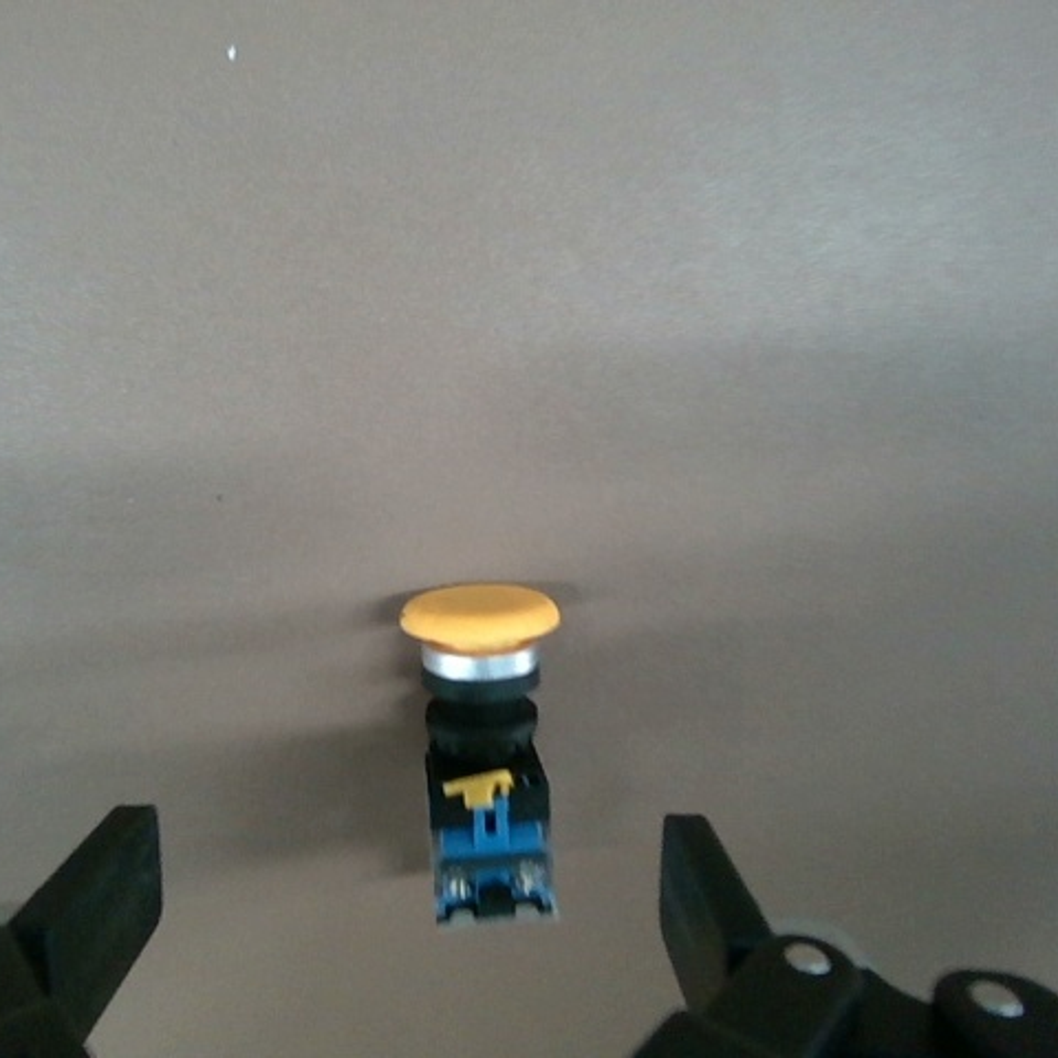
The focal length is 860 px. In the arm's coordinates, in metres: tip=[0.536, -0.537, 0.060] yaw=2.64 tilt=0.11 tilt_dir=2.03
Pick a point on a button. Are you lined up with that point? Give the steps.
Button: pixel (481, 752)
Going straight down, the gripper lands at: (405, 734)
Error right in the picture ≈ 0.018 m
Error up in the picture ≈ 0.007 m (measured in the arm's xy plane; from this camera angle, the point appears below the landing spot)
Picture right, in the arm's axes = (cos(yaw), sin(yaw)) = (cos(2.64), sin(2.64)) = (-0.877, 0.481)
Picture up, in the arm's axes = (-sin(yaw), cos(yaw)) = (-0.481, -0.877)
Move = error right * picture right + error up * picture up = 0.018 * (-0.877, 0.481) + 0.007 * (-0.481, -0.877) = (-0.019, 0.003) m
New position = tip + move = (0.536, -0.537) + (-0.019, 0.003) = (0.517, -0.534) m
Distance to move = sqrt((-0.019)^2 + 0.003^2) = 0.019 m
Lined up (within 0.02 m)? 0.019 < 0.02, so yes
